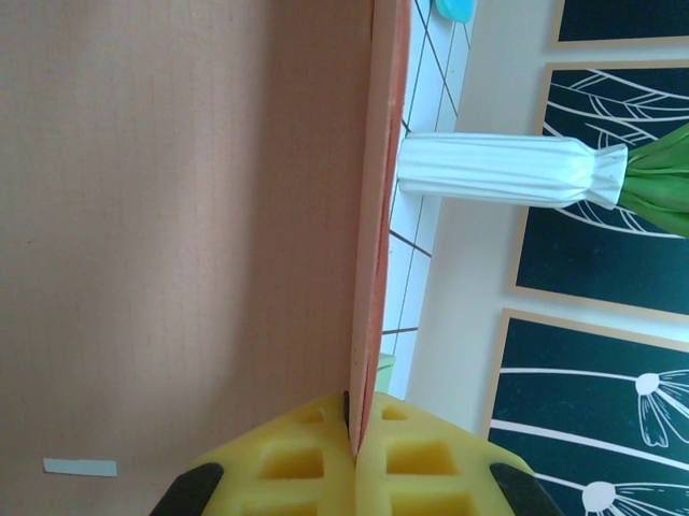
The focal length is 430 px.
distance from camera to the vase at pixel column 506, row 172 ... 35.3cm
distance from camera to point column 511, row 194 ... 36.1cm
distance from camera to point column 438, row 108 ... 49.6cm
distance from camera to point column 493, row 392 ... 56.9cm
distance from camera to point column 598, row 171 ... 33.0cm
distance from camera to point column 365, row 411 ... 7.1cm
